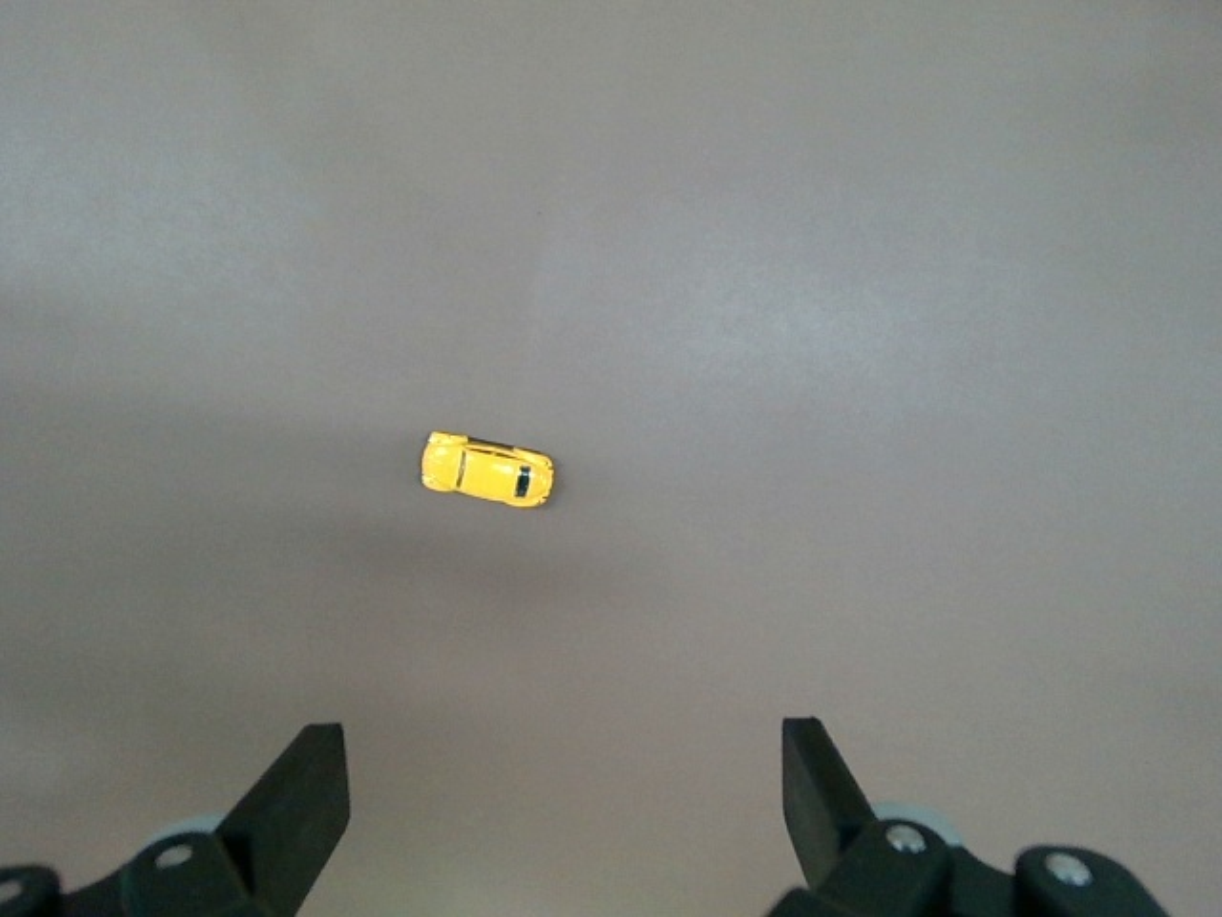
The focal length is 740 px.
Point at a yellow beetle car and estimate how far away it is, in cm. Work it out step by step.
Position in the image: (468, 467)
Edges: (422, 457), (553, 483)
Apparent size = √((553 − 422)² + (483 − 457)²) = 134 px
Actual size ≈ 10.5 cm
Distance = focal length × actual size / apparent size = 740 × 10.5 / 134 = 58.0 cm
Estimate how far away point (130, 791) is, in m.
0.67
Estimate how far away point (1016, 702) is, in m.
0.62
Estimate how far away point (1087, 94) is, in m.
0.56
